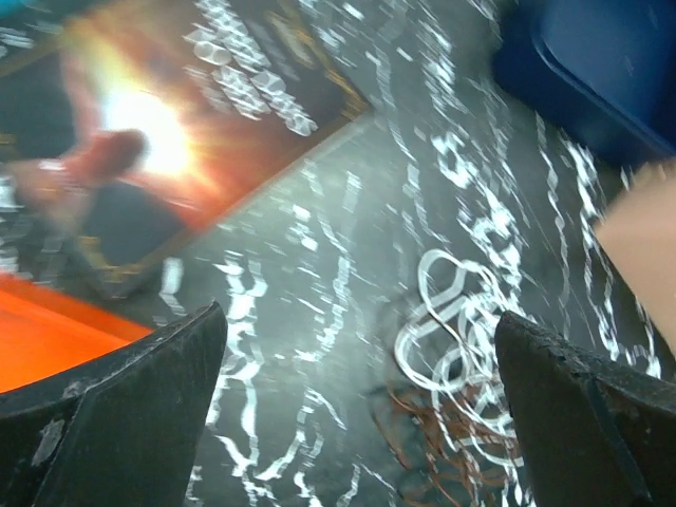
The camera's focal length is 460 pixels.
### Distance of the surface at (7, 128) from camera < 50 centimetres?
yes

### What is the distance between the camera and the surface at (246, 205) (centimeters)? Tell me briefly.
31.5 centimetres.

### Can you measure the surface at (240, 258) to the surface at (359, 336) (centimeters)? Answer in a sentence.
It's about 10.4 centimetres.

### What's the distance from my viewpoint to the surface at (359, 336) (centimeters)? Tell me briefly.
34.1 centimetres, roughly.

